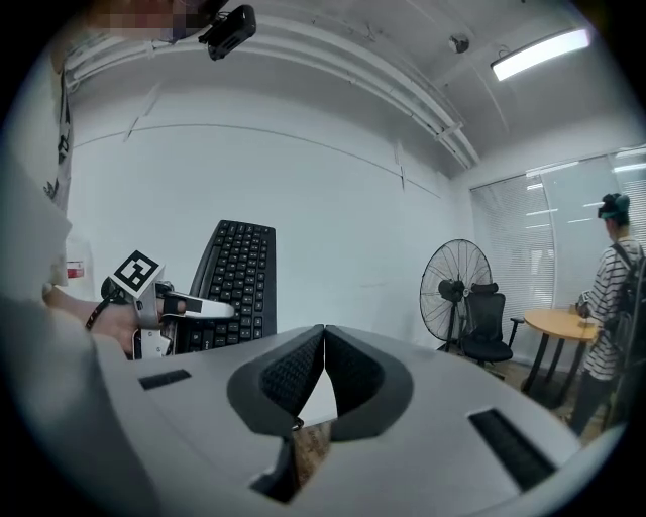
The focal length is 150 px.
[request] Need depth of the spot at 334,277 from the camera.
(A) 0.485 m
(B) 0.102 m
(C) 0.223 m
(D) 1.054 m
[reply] D
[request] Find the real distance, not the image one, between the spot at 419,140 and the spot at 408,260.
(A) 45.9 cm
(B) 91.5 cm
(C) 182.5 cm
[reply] C
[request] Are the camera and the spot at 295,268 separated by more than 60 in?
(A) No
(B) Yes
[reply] A
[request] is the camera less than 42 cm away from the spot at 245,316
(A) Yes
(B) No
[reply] A
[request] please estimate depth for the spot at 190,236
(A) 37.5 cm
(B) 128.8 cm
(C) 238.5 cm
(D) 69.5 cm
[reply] D
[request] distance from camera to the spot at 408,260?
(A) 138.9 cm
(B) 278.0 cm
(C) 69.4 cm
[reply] A
